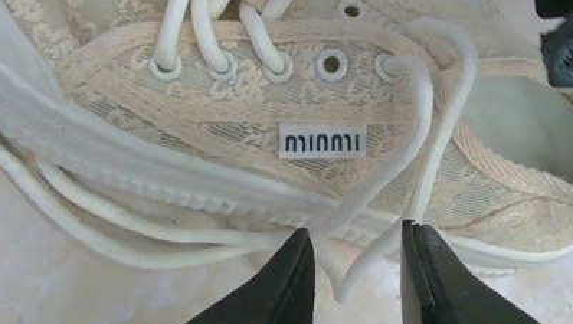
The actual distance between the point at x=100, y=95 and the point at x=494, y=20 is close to 17.5 cm.
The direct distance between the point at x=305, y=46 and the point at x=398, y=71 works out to 2.7 cm.
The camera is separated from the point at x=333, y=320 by 23.2 cm.
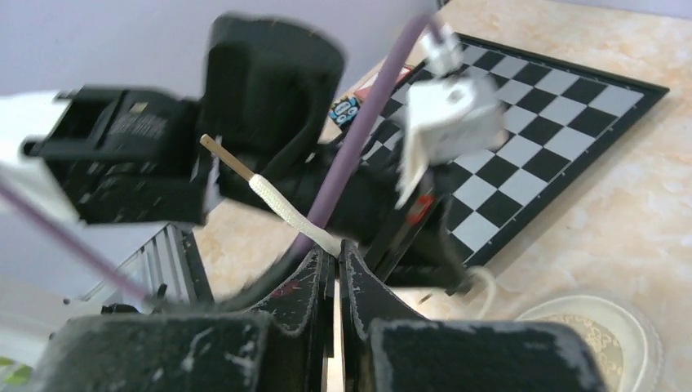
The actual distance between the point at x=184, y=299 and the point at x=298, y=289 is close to 55.1 cm.
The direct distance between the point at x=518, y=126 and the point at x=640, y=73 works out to 15.2 cm.
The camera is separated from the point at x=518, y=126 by 42.5 cm.
